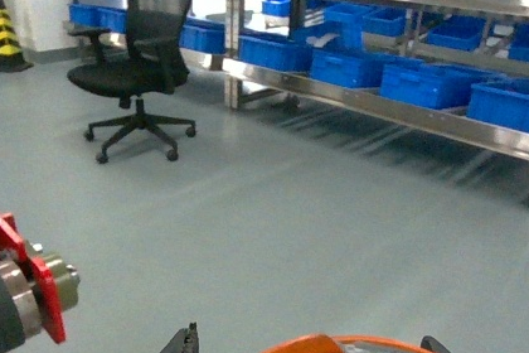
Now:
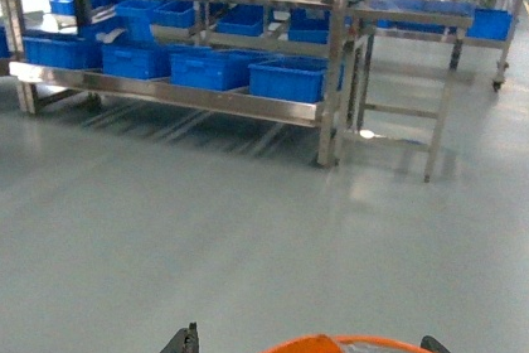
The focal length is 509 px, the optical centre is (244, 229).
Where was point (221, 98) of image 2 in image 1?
[431, 117]
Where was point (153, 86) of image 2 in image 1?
[358, 95]
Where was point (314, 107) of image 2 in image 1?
out of view
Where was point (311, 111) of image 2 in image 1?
out of view
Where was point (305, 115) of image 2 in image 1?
out of view
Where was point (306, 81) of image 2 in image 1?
out of view
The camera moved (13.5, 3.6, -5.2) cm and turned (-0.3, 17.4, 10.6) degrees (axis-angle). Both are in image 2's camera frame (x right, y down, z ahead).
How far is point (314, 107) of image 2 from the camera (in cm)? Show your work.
Match in image 1: out of view, so can't triangulate
Depth by eye ≈ 238.0 cm
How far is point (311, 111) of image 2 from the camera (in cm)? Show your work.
Match in image 1: out of view, so can't triangulate
Depth by eye ≈ 238.6 cm
